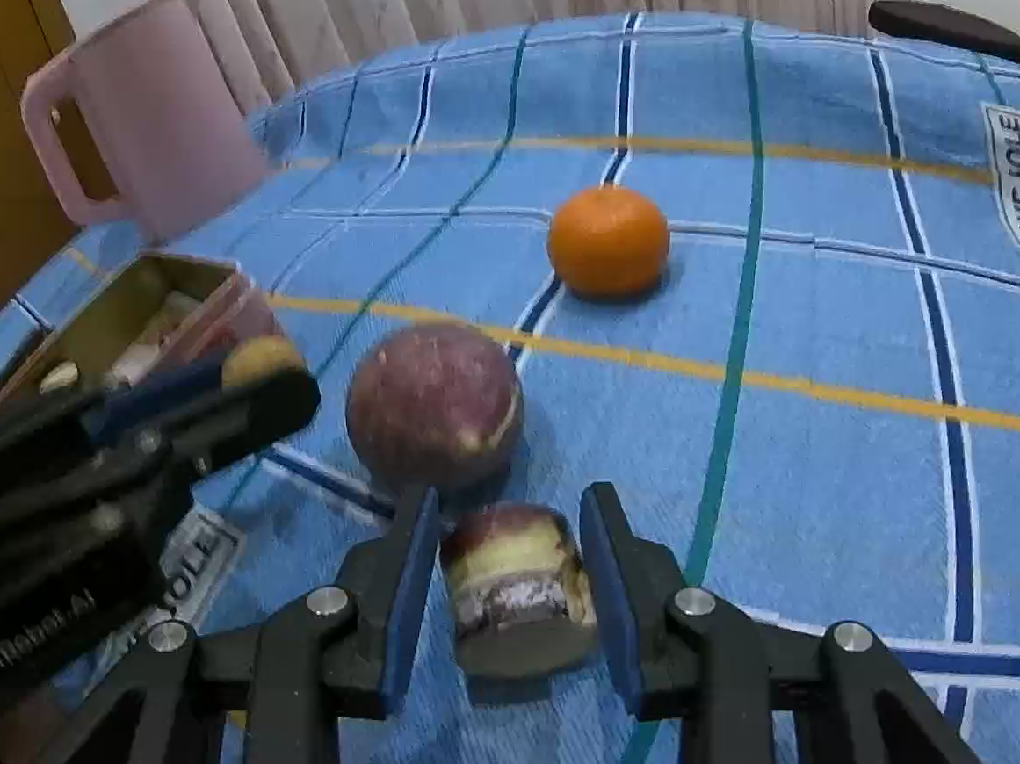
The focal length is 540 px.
In the picture, is moving to the pink mug from the centre a move towards or away from the right edge?
A) towards
B) away from
=> B
If a curtain were drawn across the photo starting from the right edge, would the pink mug be hidden before the centre is?
A) yes
B) no
=> B
Picture a shutter sliding up over the image from the bottom. Which gets covered first: the purple round fruit seen at 435,407 or the pink mug?
A) the pink mug
B) the purple round fruit
=> B
Would the pink mug lead if the pink mug and the purple round fruit seen at 435,407 got reeled in toward the camera together?
A) yes
B) no
=> B
Subtracting the camera distance of the pink mug from that of the purple round fruit seen at 435,407, is the result negative or positive?
A) positive
B) negative
=> B
